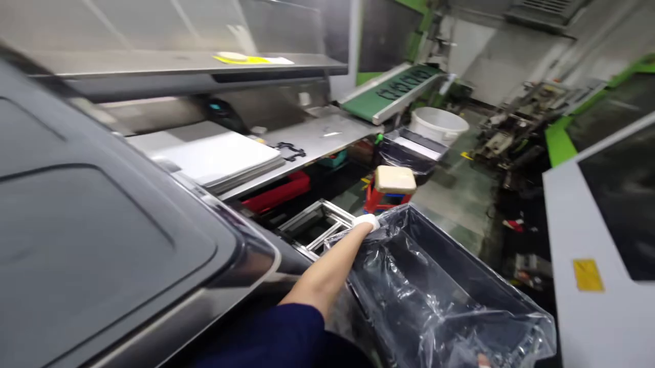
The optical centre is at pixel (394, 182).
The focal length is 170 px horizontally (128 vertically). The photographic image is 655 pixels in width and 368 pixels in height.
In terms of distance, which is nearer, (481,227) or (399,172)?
(399,172)

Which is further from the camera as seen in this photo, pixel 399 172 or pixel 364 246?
pixel 399 172

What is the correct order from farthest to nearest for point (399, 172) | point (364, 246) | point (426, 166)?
1. point (426, 166)
2. point (399, 172)
3. point (364, 246)

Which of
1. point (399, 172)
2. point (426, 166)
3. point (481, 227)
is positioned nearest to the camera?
point (399, 172)

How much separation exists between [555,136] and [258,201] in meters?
2.678

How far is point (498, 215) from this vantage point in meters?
2.035

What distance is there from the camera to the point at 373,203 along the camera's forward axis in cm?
138.9

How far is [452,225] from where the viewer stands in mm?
1612

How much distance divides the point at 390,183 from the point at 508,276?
1185mm

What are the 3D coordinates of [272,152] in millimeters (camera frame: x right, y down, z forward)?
(-574, -188, 783)

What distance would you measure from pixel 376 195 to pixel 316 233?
2.050 ft

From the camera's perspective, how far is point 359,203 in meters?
1.678

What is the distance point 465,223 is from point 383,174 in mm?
1206

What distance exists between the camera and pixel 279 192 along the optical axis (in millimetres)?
1165

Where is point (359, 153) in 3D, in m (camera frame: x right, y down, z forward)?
(-0.369, -0.405, 1.753)

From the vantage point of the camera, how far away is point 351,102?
130.8 cm

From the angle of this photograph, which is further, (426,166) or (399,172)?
(426,166)

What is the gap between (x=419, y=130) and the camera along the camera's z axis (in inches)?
65.04

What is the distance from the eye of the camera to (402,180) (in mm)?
1289

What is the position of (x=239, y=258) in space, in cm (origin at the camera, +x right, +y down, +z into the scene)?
(-17.3, 11.1, 18.6)

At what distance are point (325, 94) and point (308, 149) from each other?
795mm

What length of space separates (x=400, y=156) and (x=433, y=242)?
3.598ft

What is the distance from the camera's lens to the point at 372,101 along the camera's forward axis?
1324mm
